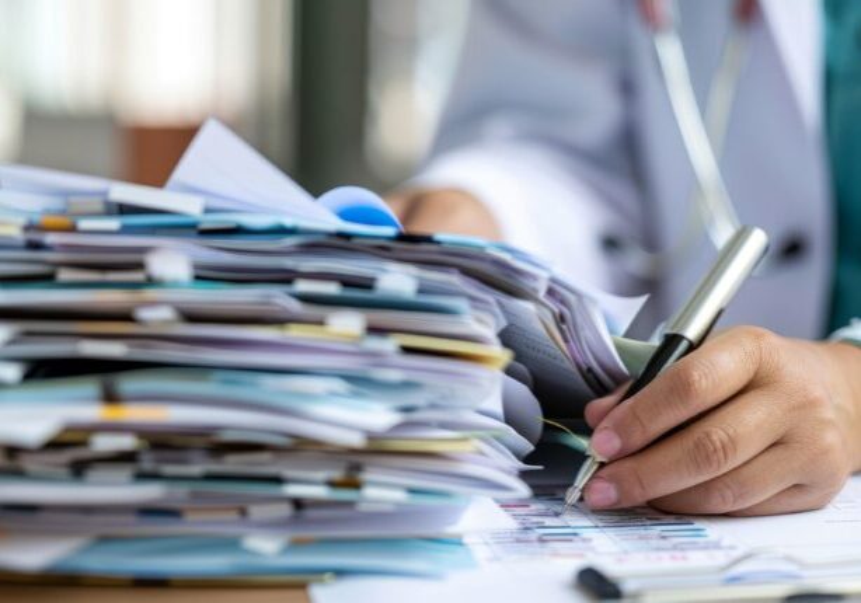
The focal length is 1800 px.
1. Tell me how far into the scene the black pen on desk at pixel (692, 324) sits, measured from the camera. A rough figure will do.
Roughly 68 centimetres
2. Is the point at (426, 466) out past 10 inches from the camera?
Yes
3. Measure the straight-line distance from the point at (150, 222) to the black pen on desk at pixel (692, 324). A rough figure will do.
Roughly 21 centimetres
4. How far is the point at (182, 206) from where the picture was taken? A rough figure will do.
Roughly 61 centimetres
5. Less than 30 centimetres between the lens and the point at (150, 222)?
No
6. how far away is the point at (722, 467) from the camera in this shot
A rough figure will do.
Roughly 65 centimetres
